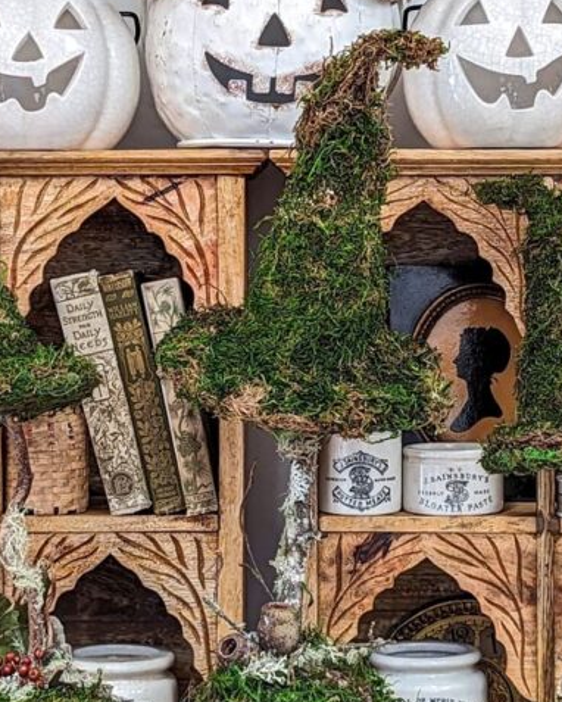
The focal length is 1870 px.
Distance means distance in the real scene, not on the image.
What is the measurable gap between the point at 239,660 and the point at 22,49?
36.9 inches

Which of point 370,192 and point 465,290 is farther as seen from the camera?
point 465,290

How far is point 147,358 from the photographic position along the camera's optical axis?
288cm

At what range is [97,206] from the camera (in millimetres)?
2781

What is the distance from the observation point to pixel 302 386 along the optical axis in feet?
7.84

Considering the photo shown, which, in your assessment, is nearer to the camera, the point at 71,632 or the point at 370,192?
the point at 370,192

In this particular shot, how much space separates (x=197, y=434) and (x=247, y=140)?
1.47ft

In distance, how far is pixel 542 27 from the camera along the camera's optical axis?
2.73m

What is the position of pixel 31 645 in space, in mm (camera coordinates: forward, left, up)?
(2597, 344, -405)

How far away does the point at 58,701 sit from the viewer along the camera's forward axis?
252 cm

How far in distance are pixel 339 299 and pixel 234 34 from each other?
55cm

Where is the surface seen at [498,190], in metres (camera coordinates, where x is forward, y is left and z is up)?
(2.63, -0.31, 0.23)

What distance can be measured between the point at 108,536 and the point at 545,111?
2.98 feet

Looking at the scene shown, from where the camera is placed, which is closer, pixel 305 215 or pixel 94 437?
pixel 305 215

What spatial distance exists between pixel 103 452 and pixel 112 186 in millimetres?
410

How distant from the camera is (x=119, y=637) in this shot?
3.15 metres

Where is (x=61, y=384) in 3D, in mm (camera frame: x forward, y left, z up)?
(2488, 293, -45)

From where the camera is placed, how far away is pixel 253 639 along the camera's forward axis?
8.40 ft

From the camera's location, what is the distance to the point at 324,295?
7.85 feet

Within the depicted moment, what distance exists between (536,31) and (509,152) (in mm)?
181

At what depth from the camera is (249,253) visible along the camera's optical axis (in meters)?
3.08
